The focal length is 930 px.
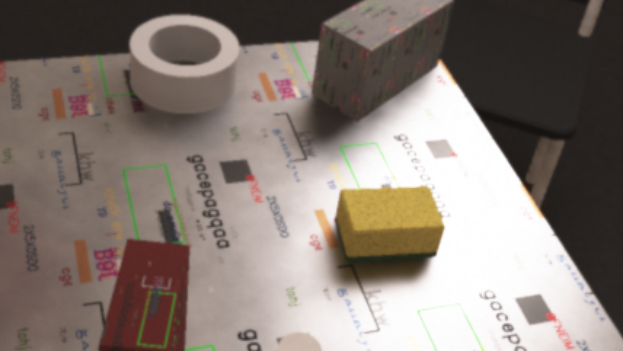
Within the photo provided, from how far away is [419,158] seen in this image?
3.165ft

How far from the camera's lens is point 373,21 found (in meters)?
0.977

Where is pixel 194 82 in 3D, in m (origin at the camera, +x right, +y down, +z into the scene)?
(-0.119, -0.095, 0.948)

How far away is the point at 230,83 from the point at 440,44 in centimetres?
25.3

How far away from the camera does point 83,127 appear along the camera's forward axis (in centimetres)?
93.8

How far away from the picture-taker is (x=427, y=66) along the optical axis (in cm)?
106.8

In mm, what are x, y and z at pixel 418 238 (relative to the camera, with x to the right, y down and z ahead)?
(97, 56, 837)

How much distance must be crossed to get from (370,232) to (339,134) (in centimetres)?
18.4

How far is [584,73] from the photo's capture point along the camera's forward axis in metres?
1.985

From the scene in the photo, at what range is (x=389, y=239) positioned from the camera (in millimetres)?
831

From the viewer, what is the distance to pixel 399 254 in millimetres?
847

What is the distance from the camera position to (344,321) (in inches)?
31.20

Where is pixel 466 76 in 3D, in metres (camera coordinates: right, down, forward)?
(0.324, -0.206, 1.923)

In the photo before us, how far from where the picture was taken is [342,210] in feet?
2.782
